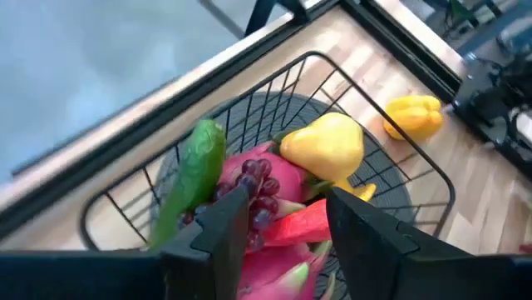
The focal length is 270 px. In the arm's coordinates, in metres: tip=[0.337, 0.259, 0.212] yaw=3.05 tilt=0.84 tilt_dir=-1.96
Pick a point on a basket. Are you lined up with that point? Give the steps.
Basket: pixel (391, 178)
Where the gripper would land, going straight down: (215, 252)
Error right in the image ~ 0.270 m
Error up in the image ~ 0.116 m
Image right, in the arm's axes = (cos(yaw), sin(yaw)) = (cos(3.05), sin(3.05)) = (-0.996, 0.091)
Image up, in the arm's axes = (-sin(yaw), cos(yaw)) = (-0.091, -0.996)
Move = error right * image right + error up * image up = 0.270 * (-0.996, 0.091) + 0.116 * (-0.091, -0.996) = (-0.279, -0.091) m
Target = tip + move = (0.337, 0.259) + (-0.279, -0.091) = (0.058, 0.168) m
Distance to move = sqrt((-0.279)**2 + (-0.091)**2) = 0.293 m
Lined up (within 0.02 m)? 0.293 >= 0.02, so no
